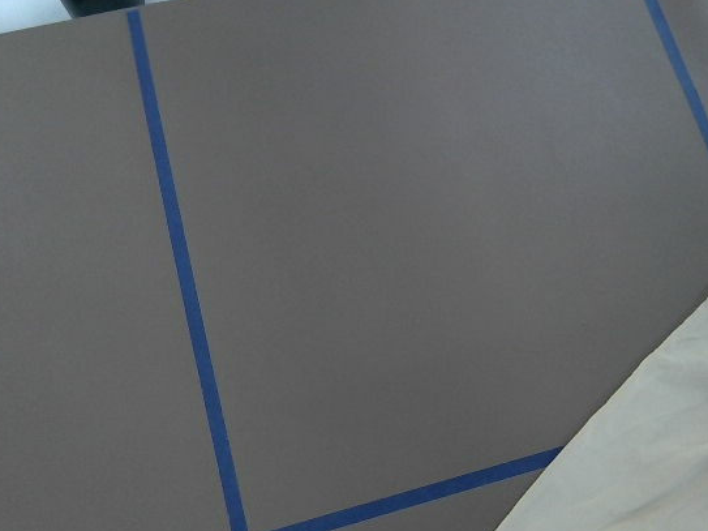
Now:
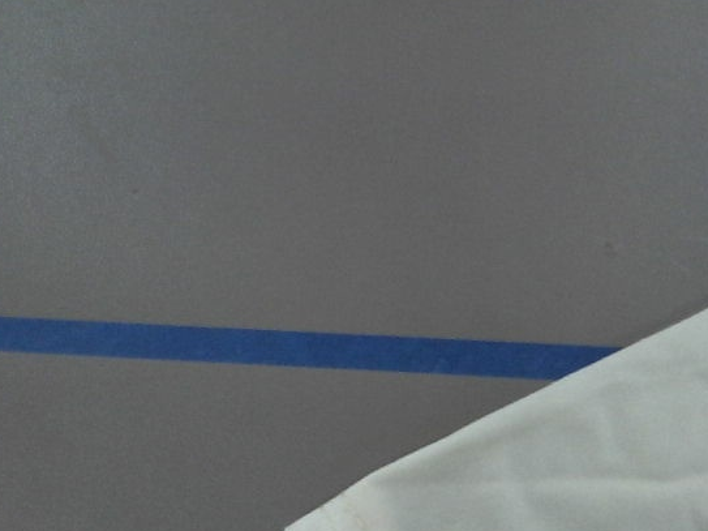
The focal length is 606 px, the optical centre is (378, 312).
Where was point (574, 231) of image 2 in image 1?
[530, 401]
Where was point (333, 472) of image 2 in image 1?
out of view
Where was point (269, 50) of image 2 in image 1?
[373, 353]
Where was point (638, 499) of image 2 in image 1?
[586, 505]
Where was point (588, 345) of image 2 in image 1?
[550, 449]
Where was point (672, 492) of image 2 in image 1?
[597, 499]
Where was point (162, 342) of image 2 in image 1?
[377, 506]
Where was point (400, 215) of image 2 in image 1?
[458, 416]
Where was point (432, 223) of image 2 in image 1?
[472, 416]
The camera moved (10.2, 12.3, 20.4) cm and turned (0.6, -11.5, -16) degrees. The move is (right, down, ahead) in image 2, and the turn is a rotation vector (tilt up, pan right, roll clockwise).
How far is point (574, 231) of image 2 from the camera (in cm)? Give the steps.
Same point in image 1: (530, 401)
Lens distortion: small
With the camera's turn undone = (530, 401) rotated by (-0.6, 11.5, 16) degrees = (632, 473)
Parallax in y = 473 - 231 = 242 px
Pixels from centre = 473 - 312 = 161 px
Depth = (focal length × move down - pixels from centre × move ahead) / parallax = (606 × 12.3 - 161 × 20.4) / 242 = (7453.8 - 3284.4) / 242 = 4169.4 / 242 = 17.2 cm
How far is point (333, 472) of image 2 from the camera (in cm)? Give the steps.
Same point in image 1: out of view, so can't triangulate
Depth by eye ≈ 16.2 cm
